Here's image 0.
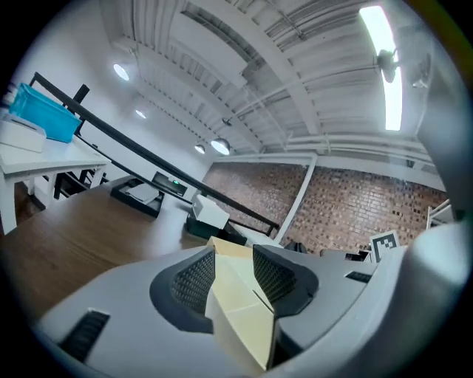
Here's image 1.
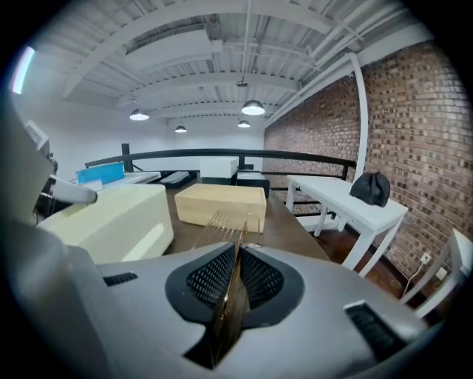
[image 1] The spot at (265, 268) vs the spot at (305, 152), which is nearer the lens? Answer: The spot at (265, 268).
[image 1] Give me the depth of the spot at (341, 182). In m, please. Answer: 0.80m.
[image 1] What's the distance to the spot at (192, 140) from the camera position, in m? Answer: 5.15m.
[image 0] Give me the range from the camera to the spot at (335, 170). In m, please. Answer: 1.63m.
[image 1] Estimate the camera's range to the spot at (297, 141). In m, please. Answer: 2.71m.
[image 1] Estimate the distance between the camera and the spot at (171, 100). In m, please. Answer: 3.24m.
